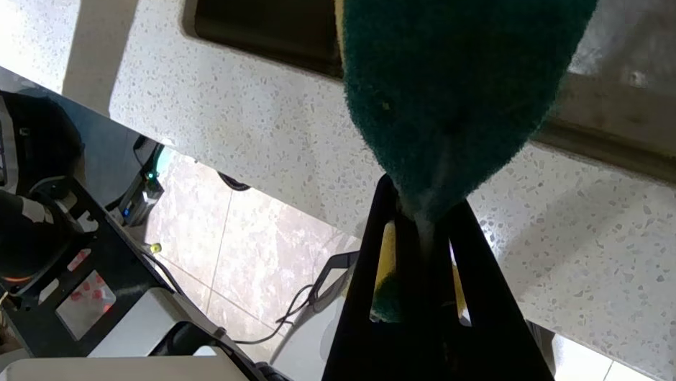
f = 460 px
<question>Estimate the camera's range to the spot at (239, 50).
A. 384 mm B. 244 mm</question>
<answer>A</answer>
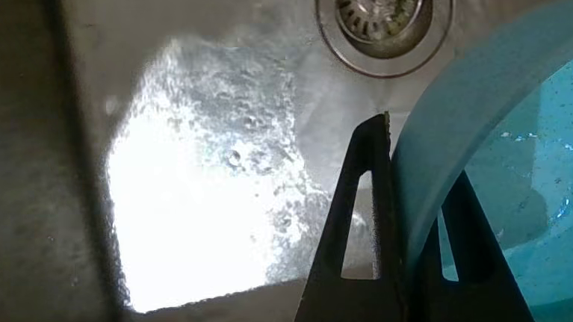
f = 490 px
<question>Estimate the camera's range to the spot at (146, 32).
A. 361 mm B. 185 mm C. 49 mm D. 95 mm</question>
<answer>A</answer>
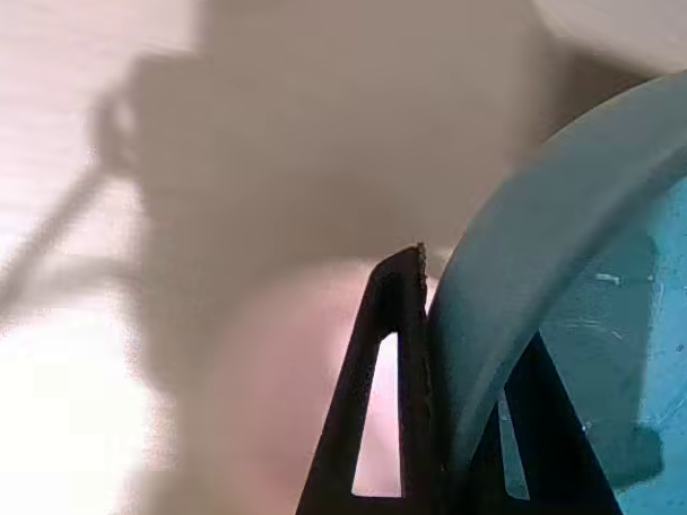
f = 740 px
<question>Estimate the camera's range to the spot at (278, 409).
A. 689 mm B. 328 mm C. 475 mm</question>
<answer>B</answer>
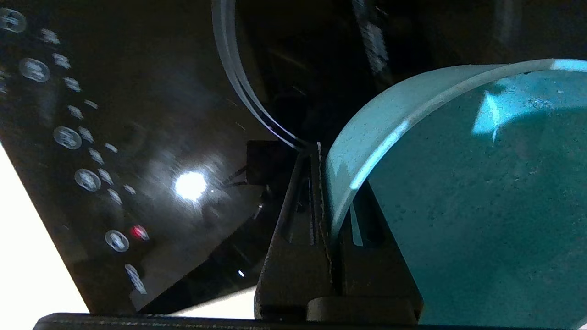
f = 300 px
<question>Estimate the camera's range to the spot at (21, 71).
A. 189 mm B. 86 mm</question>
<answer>A</answer>
